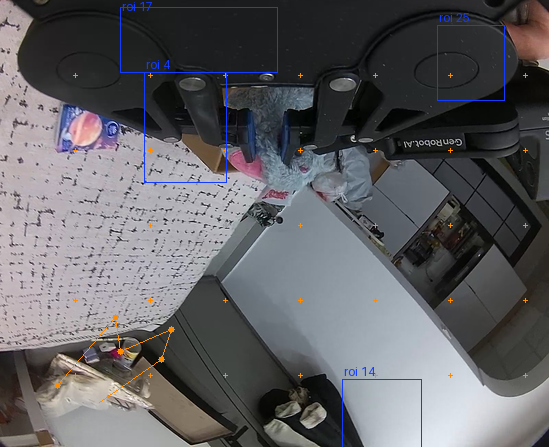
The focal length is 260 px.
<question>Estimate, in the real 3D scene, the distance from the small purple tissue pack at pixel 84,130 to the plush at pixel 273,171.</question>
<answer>Somewhere around 8.1 in.</answer>
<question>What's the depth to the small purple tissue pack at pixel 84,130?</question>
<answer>Close to 7.8 in.</answer>
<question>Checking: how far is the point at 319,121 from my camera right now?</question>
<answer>3.0 in or so.</answer>
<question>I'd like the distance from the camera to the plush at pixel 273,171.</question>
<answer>The plush at pixel 273,171 sits about 5.4 in away.</answer>
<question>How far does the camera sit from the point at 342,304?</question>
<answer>Maybe 52.6 in.</answer>
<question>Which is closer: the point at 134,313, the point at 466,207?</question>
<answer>Looks like the point at 134,313.</answer>
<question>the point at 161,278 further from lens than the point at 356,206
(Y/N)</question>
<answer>N.</answer>
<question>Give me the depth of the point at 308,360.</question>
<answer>About 55.3 in from the camera.</answer>
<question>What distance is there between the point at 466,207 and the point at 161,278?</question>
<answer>Somewhere around 117.8 in.</answer>
